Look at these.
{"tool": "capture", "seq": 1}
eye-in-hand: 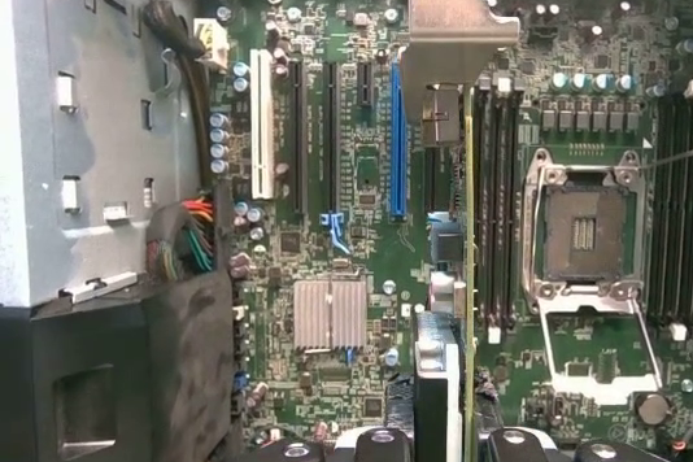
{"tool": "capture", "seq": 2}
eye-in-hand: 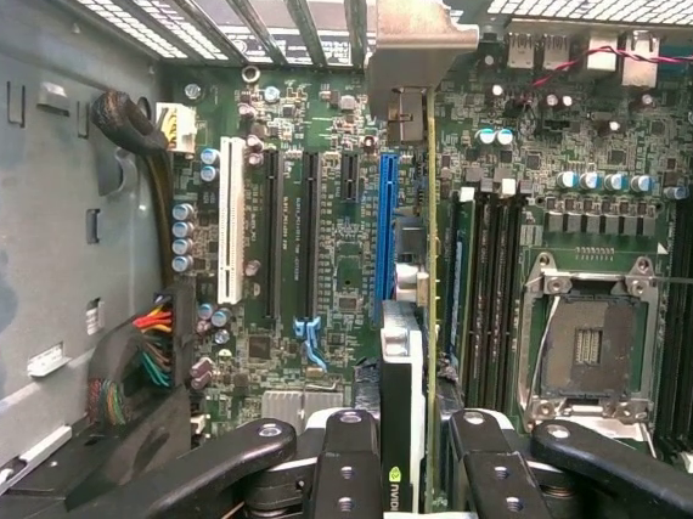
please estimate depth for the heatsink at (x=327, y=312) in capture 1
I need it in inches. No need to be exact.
12 inches.
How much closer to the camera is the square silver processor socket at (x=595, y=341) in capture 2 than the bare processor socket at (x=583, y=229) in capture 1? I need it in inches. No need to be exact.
2 inches.
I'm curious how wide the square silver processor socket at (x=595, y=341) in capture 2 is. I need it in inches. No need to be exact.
2 inches.
